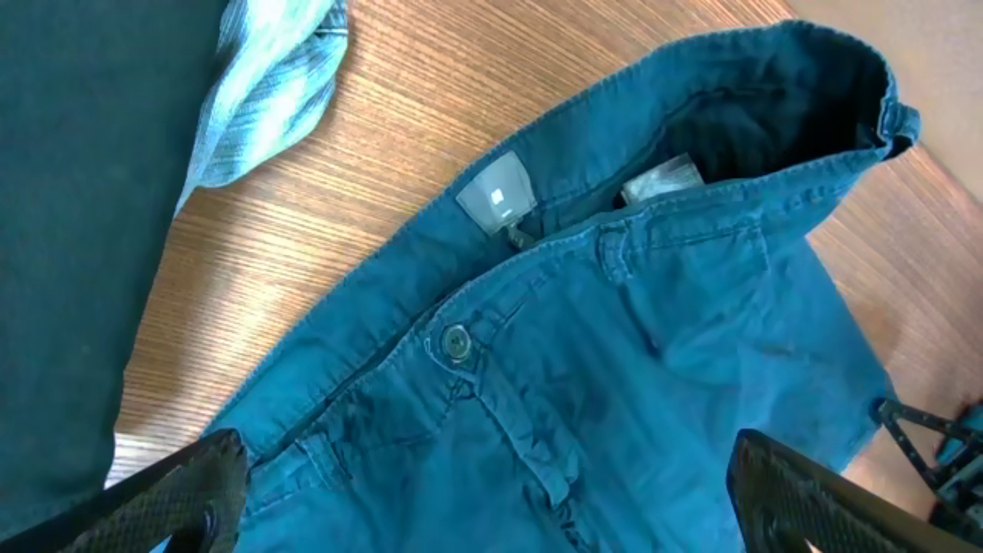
Prompt: Someone wants to drag the blue fabric seen at <281, 36> to the metal button. Do they drag it right or left in the picture?
Response: right

Prompt: Is the metal button supposed to come closer to the camera or go farther from the camera to get to the blue fabric seen at <281, 36>?
Response: closer

Prompt: Take the blue fabric seen at <281, 36> as the reference point: in the frame, is the metal button up or down from it?
Response: down

